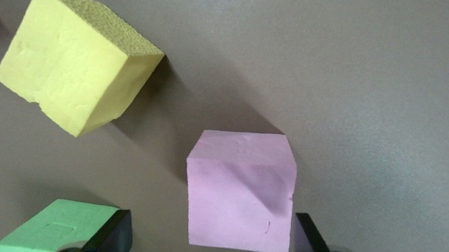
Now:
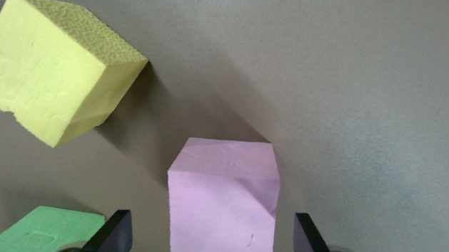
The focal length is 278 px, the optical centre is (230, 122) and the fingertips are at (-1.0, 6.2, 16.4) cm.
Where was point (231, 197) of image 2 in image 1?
[248, 184]
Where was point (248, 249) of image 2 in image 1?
[265, 236]
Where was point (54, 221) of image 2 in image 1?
[73, 213]
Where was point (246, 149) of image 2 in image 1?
[261, 139]
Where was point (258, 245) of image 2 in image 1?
[275, 233]
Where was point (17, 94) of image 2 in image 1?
[42, 85]
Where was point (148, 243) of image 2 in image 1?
[164, 234]
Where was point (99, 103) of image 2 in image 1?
[119, 94]
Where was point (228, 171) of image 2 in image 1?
[246, 159]
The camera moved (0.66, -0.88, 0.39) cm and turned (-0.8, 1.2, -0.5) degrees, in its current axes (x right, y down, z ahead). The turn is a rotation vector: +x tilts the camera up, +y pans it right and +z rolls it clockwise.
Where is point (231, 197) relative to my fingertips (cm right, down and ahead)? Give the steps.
Match in image 1: (248, 184)
Lens distortion: small
Corrected for the turn = (248, 184) rotated by (0.8, -1.2, 0.5) degrees = (242, 180)
Parallax in y = 180 - 197 = -17 px
Pixels from centre = 180 - 122 = 58 px
Depth = (focal length × move down - pixels from centre × move ahead) / parallax = (278 × (-0.88) - 58 × 0.39) / (-17) = (-244.64 - 22.62) / (-17) = -267.26 / (-17) = 15.7 cm
Right of the camera = (x - centre x) × depth / focal length = (231 - 230) × 15.7 / 278 = 0.1 cm
Down from the camera = (y - centre y) × depth / focal length = (197 - 122) × 15.7 / 278 = 4.2 cm
Offset = (right, down, depth) - fingertips = (0.1, 4.2, 15.7) - (-1.0, 6.2, 16.4) = (1.1, -2.0, -0.7) cm
Would closing now pinch that exact spot? no
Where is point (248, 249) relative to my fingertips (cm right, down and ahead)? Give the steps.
Match in image 1: (265, 236)
Lens distortion: small
Corrected for the turn = (265, 236) rotated by (0.8, -1.2, 0.5) degrees = (258, 232)
Parallax in y = 232 - 249 = -17 px
Pixels from centre = 232 - 122 = 110 px
Depth = (focal length × move down - pixels from centre × move ahead) / parallax = (278 × (-0.88) - 110 × 0.39) / (-17) = (-244.64 - 42.9) / (-17) = -287.54 / (-17) = 16.9 cm
Right of the camera = (x - centre x) × depth / focal length = (248 - 230) × 16.9 / 278 = 1.1 cm
Down from the camera = (y - centre y) × depth / focal length = (249 - 122) × 16.9 / 278 = 7.7 cm
Offset = (right, down, depth) - fingertips = (1.1, 7.7, 16.9) - (-1.0, 6.2, 16.4) = (2.1, 1.5, 0.5) cm
Would closing now pinch that exact spot? maybe
